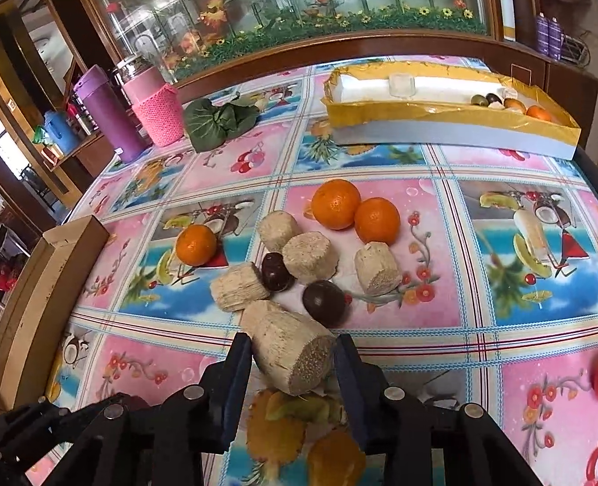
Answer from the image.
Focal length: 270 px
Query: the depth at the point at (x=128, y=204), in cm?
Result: 32.5 cm.
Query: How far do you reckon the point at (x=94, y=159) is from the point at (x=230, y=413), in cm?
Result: About 184.4 cm apart.
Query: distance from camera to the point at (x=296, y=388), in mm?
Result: It's 108 mm away.
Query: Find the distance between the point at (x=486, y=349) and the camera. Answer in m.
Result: The point at (x=486, y=349) sits about 0.115 m away.
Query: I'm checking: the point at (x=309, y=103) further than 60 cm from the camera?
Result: no
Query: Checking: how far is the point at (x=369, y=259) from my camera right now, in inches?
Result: It's about 5.8 in away.
